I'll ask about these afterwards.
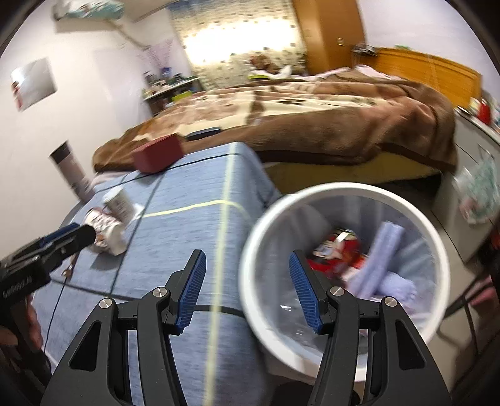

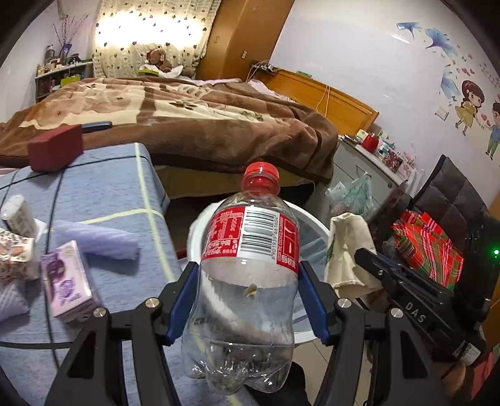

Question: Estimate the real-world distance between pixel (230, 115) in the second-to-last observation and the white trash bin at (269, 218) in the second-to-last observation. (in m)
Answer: ~0.748 m.

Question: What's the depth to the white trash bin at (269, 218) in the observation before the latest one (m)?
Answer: ~0.230 m.

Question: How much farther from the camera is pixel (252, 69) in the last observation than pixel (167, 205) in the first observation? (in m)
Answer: 1.310 m.

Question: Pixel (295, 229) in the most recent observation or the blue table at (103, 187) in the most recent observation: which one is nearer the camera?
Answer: Pixel (295, 229) in the most recent observation.

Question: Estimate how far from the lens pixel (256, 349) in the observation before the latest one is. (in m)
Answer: ~0.166 m.

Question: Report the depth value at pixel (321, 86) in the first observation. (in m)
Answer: ~0.866 m.

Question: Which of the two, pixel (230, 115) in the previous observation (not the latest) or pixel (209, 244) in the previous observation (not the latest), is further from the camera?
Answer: Pixel (230, 115) in the previous observation (not the latest).

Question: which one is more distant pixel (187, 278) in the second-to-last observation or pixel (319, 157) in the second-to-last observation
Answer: Pixel (319, 157) in the second-to-last observation.

